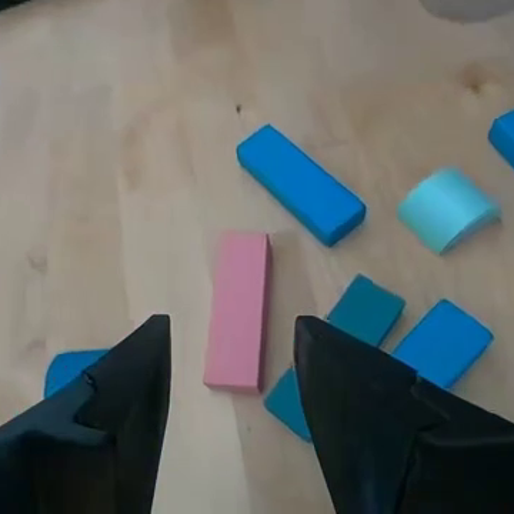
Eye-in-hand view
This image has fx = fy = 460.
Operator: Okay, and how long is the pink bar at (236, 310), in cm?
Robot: 7.7
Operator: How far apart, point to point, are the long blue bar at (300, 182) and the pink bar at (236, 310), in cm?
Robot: 7.5
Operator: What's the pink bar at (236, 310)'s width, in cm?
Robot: 2.6
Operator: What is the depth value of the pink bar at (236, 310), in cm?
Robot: 21.4
